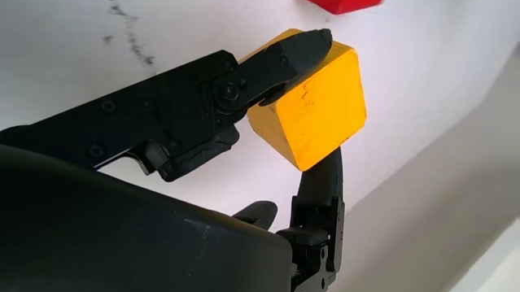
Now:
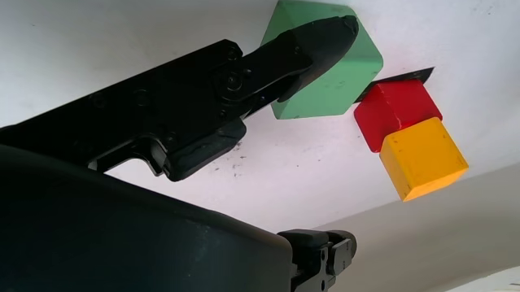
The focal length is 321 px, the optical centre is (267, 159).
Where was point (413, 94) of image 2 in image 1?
out of view
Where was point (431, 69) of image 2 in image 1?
out of view
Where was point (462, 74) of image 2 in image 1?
out of view
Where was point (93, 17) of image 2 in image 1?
out of view
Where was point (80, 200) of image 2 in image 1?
on the gripper
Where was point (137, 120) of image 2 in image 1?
on the gripper
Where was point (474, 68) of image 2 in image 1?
out of view
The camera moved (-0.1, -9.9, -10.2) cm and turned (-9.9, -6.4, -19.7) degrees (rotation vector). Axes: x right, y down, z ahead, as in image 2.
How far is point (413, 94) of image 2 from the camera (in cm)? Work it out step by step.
Match in image 1: out of view, so can't triangulate
Depth ~ 26.5 cm
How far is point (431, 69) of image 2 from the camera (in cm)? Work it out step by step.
Match in image 1: out of view, so can't triangulate
Depth ~ 27.5 cm
